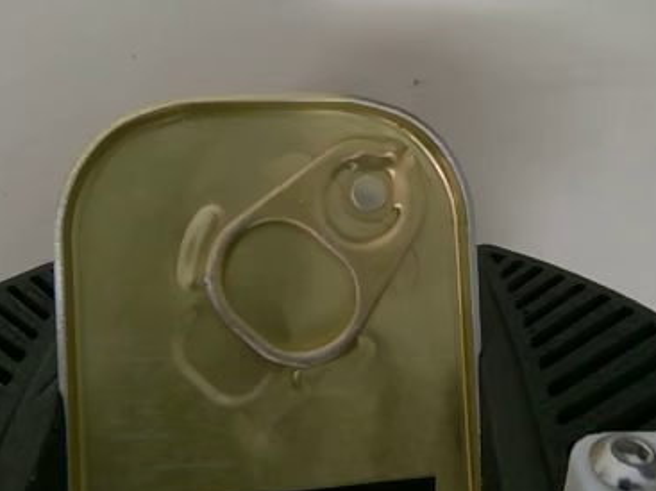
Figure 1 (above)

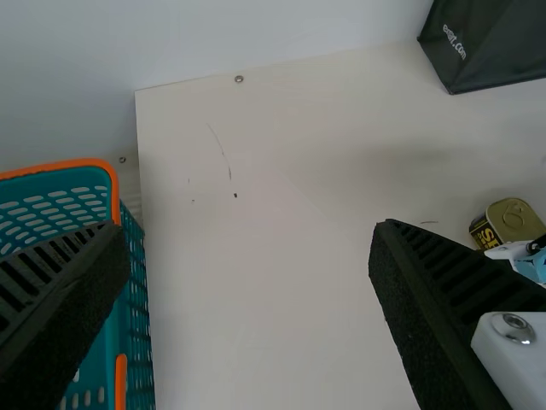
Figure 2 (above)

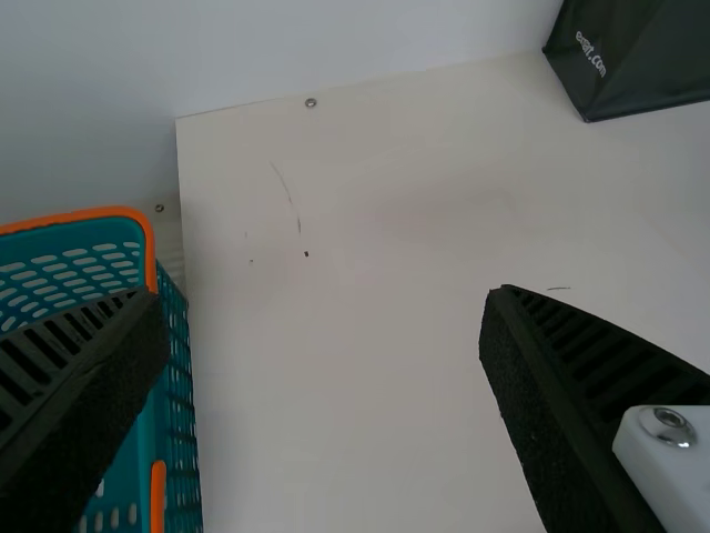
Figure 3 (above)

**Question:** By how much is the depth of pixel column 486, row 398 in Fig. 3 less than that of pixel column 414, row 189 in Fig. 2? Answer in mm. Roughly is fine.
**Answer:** 61 millimeters

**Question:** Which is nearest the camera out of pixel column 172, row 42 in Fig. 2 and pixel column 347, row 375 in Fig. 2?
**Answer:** pixel column 347, row 375 in Fig. 2

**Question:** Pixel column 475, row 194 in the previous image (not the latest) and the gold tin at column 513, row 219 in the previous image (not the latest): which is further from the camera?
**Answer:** pixel column 475, row 194 in the previous image (not the latest)

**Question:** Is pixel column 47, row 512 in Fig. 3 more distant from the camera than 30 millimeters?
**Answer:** yep

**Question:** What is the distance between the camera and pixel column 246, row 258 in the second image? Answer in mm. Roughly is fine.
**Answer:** ~419 millimeters

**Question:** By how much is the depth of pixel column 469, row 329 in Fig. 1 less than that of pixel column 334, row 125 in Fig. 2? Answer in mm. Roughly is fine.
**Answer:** 399 millimeters

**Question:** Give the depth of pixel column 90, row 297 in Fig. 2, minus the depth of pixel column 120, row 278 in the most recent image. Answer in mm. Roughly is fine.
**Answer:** -440 millimeters

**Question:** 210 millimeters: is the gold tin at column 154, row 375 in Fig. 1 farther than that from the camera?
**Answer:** nope

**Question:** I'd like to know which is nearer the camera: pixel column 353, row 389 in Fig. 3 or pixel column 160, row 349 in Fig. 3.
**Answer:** pixel column 160, row 349 in Fig. 3

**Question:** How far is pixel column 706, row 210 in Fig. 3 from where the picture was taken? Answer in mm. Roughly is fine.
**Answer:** ~460 millimeters

